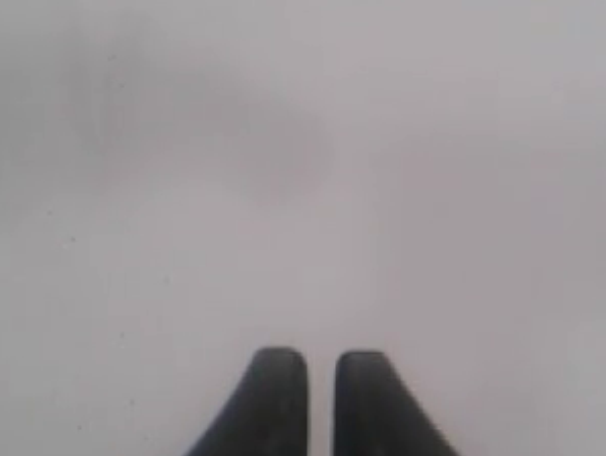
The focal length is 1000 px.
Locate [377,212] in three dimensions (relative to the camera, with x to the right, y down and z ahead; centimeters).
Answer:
(5.8, -1.2, 77.2)

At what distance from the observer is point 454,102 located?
0.812 m

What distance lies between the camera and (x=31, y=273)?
0.665 metres

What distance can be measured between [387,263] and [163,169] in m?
0.187

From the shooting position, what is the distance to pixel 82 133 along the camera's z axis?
2.269 ft

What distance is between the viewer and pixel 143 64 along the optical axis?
2.344ft

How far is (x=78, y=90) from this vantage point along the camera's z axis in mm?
694

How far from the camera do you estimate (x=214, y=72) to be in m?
0.735

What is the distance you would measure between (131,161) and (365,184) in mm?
182

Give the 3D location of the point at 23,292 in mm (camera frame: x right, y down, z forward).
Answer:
(-182, 41, 661)

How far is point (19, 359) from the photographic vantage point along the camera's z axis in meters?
0.654

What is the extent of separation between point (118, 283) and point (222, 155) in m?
0.120

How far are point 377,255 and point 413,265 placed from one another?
3.2 centimetres

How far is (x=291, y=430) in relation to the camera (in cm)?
9.7

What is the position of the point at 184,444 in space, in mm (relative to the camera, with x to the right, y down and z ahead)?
(-80, 146, 686)

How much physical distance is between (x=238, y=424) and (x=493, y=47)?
0.772 m

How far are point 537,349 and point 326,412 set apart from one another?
730mm

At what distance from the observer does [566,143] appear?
2.791 ft
